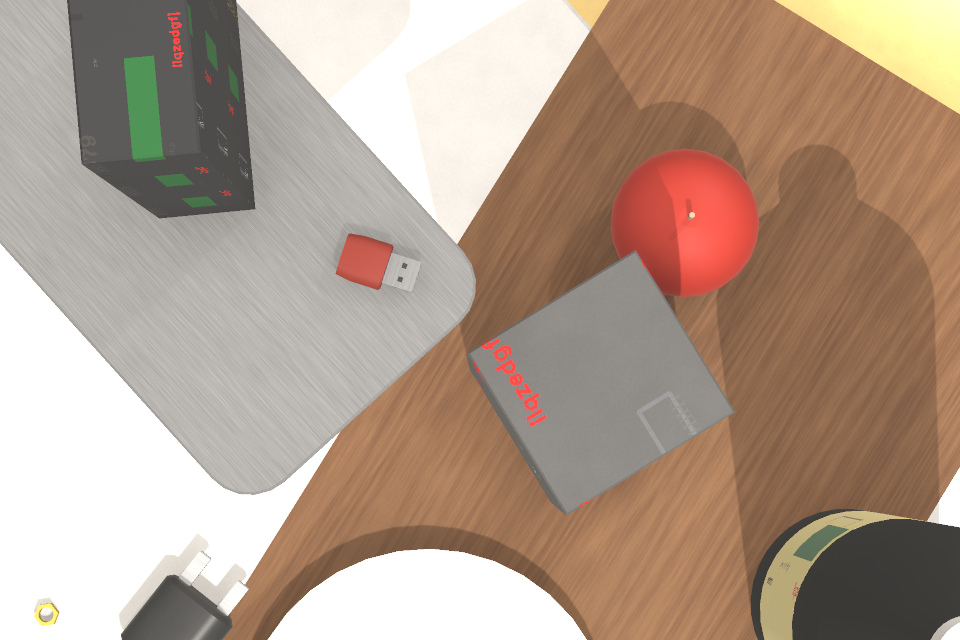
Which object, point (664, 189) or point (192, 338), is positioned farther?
point (664, 189)

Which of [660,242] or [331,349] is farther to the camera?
[660,242]

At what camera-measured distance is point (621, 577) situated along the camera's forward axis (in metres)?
1.16

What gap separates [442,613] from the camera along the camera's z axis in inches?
45.51

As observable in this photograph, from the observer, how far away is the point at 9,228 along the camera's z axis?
0.95 meters

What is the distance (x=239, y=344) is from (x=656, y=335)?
0.16 m

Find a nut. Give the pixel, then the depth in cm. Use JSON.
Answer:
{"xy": [41, 620], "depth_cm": 116.0}

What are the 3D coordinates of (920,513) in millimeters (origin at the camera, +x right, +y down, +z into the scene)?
(203, 89, 1166)

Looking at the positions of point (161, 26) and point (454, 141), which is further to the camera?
point (454, 141)

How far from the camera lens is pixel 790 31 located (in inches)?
46.33

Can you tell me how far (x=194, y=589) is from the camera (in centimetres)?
115.6

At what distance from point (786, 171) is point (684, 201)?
0.08 m

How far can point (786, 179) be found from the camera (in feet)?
3.85

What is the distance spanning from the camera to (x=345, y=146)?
0.95 meters

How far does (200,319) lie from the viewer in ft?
3.12

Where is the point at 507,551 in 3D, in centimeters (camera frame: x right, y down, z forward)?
(1.3, 10.7, 116.5)

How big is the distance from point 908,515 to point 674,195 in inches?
7.50

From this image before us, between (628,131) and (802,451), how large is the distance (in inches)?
6.63
